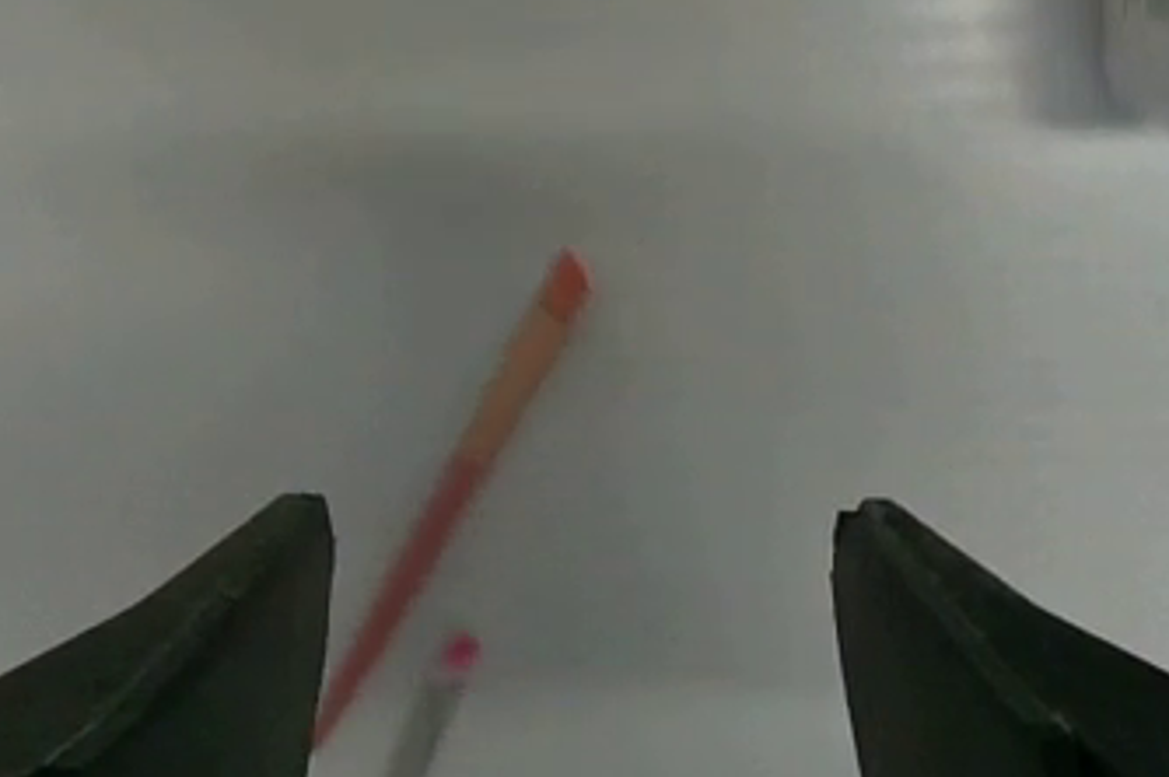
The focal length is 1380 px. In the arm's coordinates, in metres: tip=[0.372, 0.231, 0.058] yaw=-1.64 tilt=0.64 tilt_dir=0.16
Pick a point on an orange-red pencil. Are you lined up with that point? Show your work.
Orange-red pencil: pixel (537, 337)
Where the gripper would land if lowered vertically: (666, 339)
Offset right in the picture ≈ -0.021 m
Offset up in the picture ≈ 0.000 m
Picture right, in the arm's axes = (cos(yaw), sin(yaw)) = (cos(-1.64), sin(-1.64)) = (-0.069, -0.998)
Picture up, in the arm's axes = (-sin(yaw), cos(yaw)) = (0.998, -0.069)
Move = offset right * picture right + offset up * picture up = -0.021 * (-0.069, -0.998) + 0.000 * (0.998, -0.069) = (0.001, 0.021) m
Target = tip + move = (0.372, 0.231) + (0.001, 0.021) = (0.373, 0.252) m
Length of the move = sqrt(0.001^2 + 0.021^2) = 0.021 m
Lined up (within 0.02 m)? 0.021 >= 0.02, so no
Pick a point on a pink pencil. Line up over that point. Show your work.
Pink pencil: pixel (428, 719)
Where the gripper would land if lowered vertically: (666, 339)
Offset right in the picture ≈ -0.042 m
Offset up in the picture ≈ -0.072 m
Picture right, in the arm's axes = (cos(yaw), sin(yaw)) = (cos(-1.64), sin(-1.64)) = (-0.069, -0.998)
Picture up, in the arm's axes = (-sin(yaw), cos(yaw)) = (0.998, -0.069)
Move = offset right * picture right + offset up * picture up = -0.042 * (-0.069, -0.998) + (-0.072) * (0.998, -0.069) = (-0.069, 0.047) m
Target = tip + move = (0.372, 0.231) + (-0.069, 0.047) = (0.303, 0.278) m
Length of the move = sqrt((-0.069)^2 + 0.047^2) = 0.083 m
Already lined up (within 0.02 m)? 0.083 >= 0.02, so no
